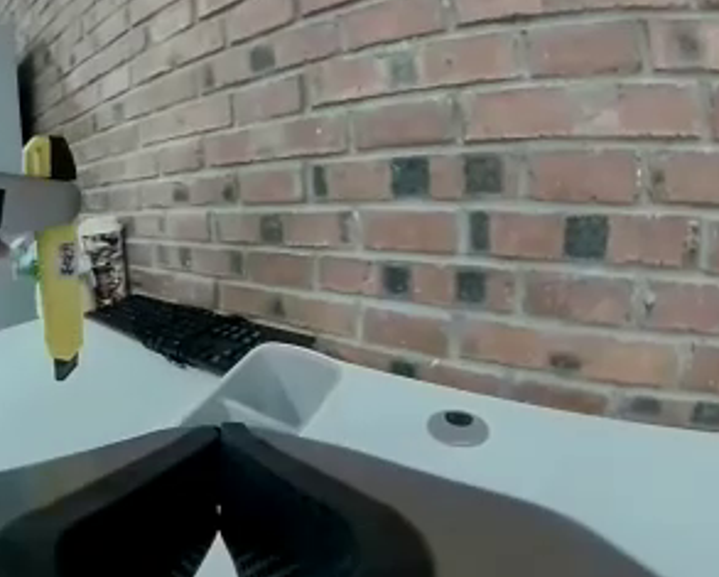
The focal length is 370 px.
### Find the depth of the box seen at (271, 384).
32.5cm.

### Find the depth of the knife seen at (55, 276).
16.9cm.

### Find the depth of pixel (484, 482).
30.0cm.

### Find the depth of pixel (246, 104).
45.0cm.

### Find the depth of pixel (528, 222).
37.5cm.

### Find the depth of pixel (18, 28).
63.0cm.

### Pixel (123, 364) is how far from the camera?
43.0cm.

### Estimate the distance between the camera and pixel (322, 531).
7.2cm.

